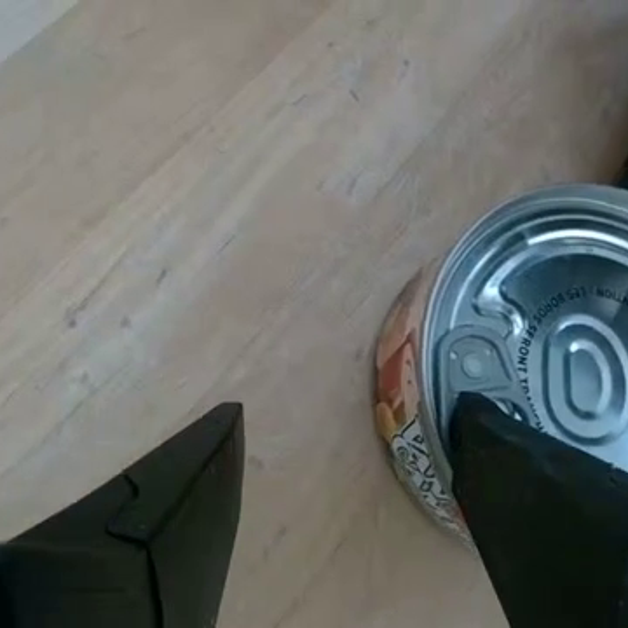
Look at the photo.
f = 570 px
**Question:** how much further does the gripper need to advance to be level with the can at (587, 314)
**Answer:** About 31 mm.

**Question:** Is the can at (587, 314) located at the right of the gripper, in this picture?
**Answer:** Yes.

